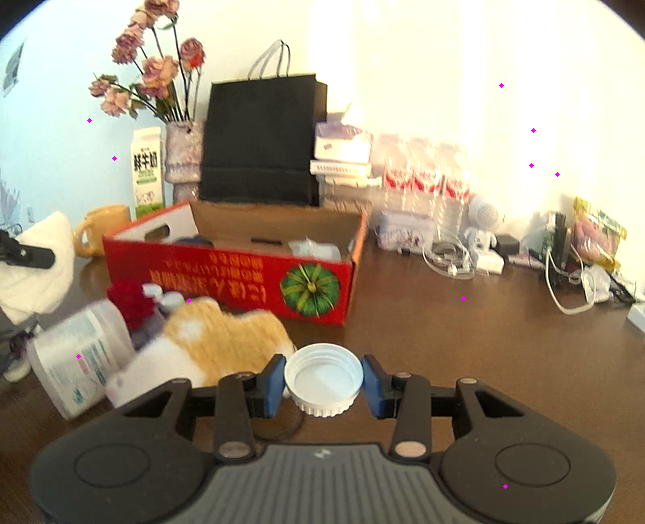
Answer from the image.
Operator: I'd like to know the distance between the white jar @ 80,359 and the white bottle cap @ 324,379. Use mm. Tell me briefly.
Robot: ~171 mm
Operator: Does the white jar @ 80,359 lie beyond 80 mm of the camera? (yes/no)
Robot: Yes.
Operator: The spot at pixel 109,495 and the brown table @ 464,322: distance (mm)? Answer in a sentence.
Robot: They're about 367 mm apart.
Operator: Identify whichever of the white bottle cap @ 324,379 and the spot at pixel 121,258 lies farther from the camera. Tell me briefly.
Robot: The spot at pixel 121,258.
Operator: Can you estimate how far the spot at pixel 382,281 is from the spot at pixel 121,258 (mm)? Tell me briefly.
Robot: Looks like 357 mm.
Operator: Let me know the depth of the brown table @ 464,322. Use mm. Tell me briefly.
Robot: Depth: 335 mm.
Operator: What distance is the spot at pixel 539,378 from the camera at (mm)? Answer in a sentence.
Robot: It's about 241 mm away.
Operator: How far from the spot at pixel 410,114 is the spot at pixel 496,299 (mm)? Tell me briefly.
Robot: Looks like 433 mm.
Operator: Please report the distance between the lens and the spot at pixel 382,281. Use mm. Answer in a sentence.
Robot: It's roughly 420 mm from the lens.
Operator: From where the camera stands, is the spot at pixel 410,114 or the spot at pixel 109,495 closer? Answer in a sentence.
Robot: It's the spot at pixel 109,495.
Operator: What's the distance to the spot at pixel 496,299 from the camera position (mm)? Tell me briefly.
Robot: Around 397 mm.
